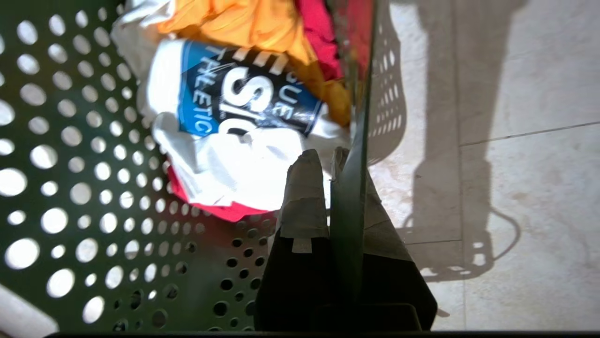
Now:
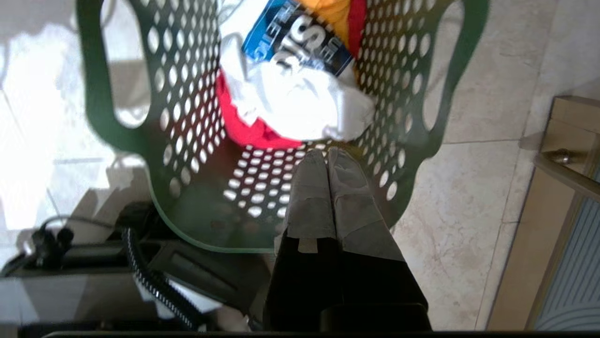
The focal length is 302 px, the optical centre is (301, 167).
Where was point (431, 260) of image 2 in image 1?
[581, 268]
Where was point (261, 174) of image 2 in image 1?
hidden
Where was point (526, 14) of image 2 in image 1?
out of view
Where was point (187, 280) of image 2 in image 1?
out of view
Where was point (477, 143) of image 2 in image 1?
out of view
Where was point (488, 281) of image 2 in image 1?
out of view
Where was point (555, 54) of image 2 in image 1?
out of view
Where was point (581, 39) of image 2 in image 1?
out of view
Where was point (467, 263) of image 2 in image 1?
out of view
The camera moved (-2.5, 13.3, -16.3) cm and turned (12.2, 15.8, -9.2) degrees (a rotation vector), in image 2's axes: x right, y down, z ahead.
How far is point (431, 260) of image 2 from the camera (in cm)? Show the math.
Match in image 1: (581, 268)
Lens distortion: small
With the camera's turn undone = (581, 268) rotated by (-12.2, -15.8, 9.2) degrees = (453, 354)
Parallax in y = 354 - 260 = 94 px
Pixels from centre = 354 - 167 = 187 px
Depth = (focal length × move down - pixels from centre × move ahead) / parallax = (302 × 13.3 - 187 × (-16.3)) / 94 = (4016.6 - (-3048.1)) / 94 = 7064.7 / 94 = 75.2 cm
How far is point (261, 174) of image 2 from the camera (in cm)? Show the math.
Match in image 1: hidden, so can't triangulate
Estimated depth ≈ 46.7 cm
